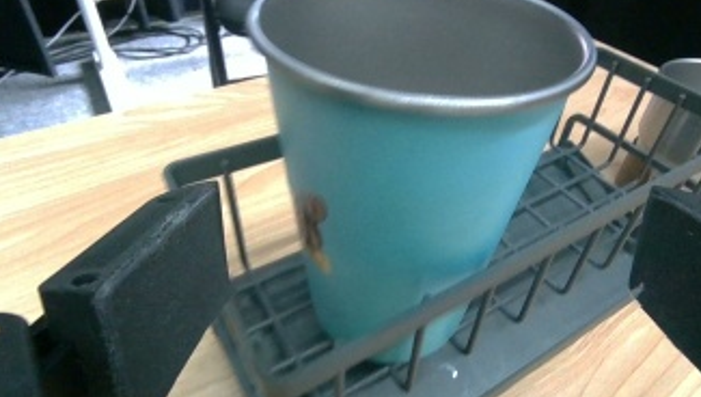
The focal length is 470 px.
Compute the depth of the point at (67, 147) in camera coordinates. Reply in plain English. The point at (67, 147) is at a depth of 34.0 centimeters.
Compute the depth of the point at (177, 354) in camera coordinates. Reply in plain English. The point at (177, 354) is at a depth of 7.8 centimeters.
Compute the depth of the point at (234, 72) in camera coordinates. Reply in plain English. The point at (234, 72) is at a depth of 172.2 centimeters.
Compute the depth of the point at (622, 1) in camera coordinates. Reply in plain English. The point at (622, 1) is at a depth of 124.8 centimeters.
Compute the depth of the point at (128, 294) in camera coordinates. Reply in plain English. The point at (128, 294) is at a depth of 6.5 centimeters.
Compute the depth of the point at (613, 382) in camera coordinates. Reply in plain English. The point at (613, 382) is at a depth of 20.9 centimeters.
